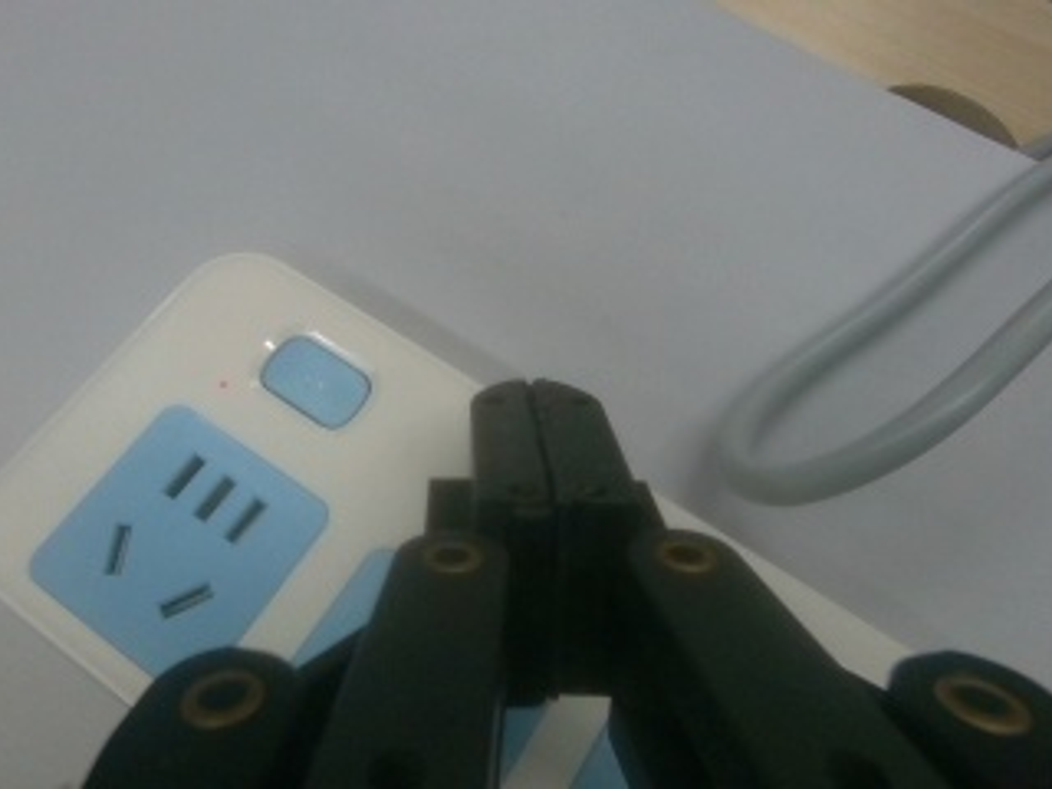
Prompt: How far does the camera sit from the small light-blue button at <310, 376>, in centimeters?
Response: Approx. 12.1 centimeters.

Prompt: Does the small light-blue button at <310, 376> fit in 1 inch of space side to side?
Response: Yes.

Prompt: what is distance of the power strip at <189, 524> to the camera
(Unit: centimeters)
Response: Approx. 11.1 centimeters.

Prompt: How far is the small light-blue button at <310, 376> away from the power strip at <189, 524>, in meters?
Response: Approx. 0.031 meters.

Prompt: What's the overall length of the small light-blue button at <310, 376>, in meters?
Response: Approx. 0.018 meters.

